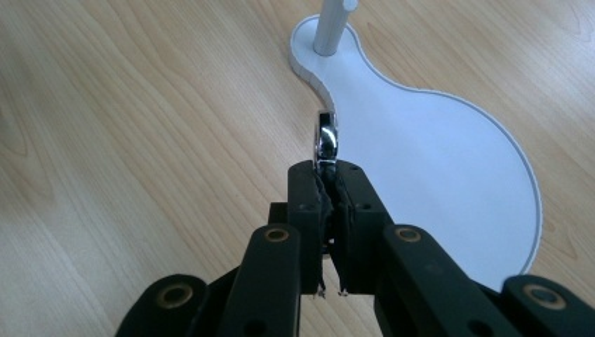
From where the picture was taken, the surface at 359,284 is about 81 mm away.
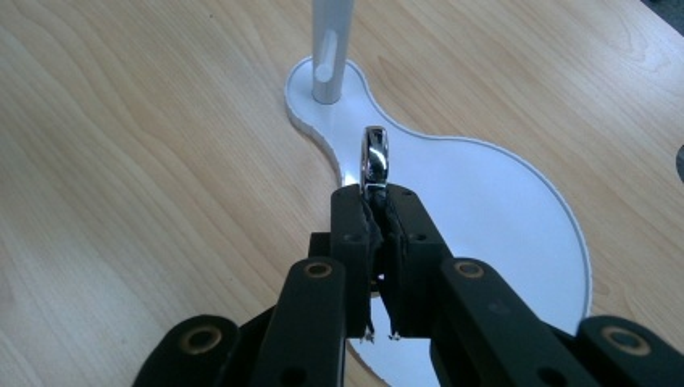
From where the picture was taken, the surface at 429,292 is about 80 mm away.
